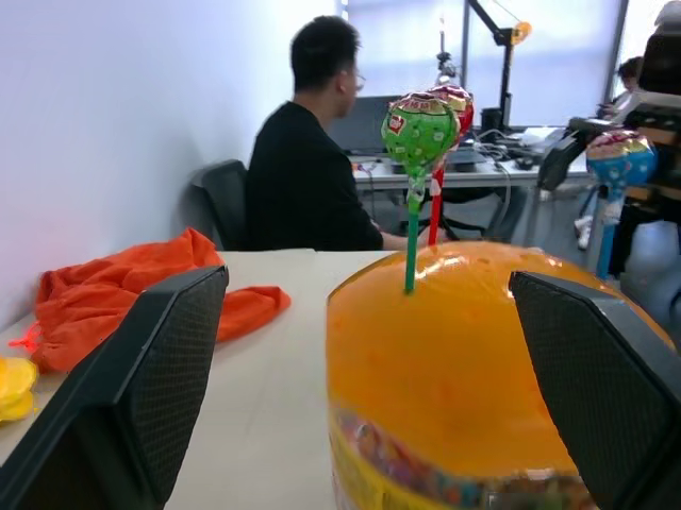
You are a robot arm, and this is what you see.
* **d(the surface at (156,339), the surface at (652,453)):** 75 millimeters.
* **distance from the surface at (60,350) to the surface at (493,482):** 512 millimeters.
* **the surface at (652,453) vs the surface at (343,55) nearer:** The surface at (652,453).
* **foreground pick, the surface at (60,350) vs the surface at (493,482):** The surface at (493,482).
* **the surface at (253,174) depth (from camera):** 1045 millimeters.
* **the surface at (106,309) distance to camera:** 521 millimeters.
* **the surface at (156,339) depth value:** 65 millimeters.
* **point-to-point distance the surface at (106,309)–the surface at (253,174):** 596 millimeters.
